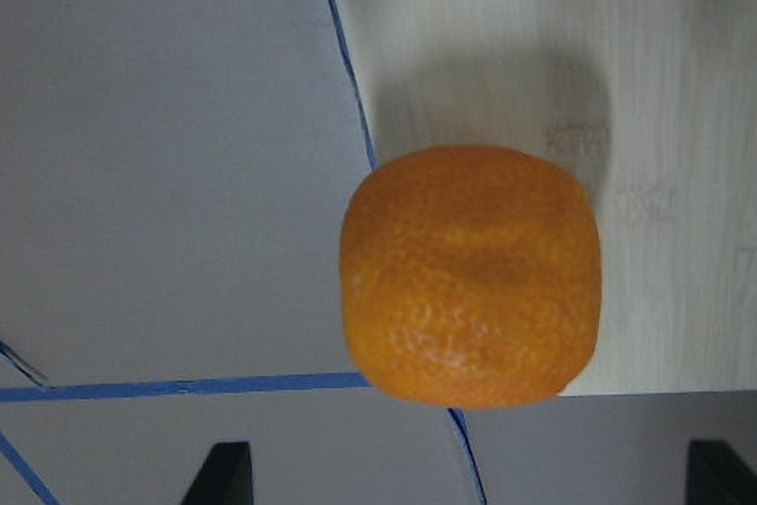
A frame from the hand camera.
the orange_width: 7 cm.
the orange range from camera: 17 cm.
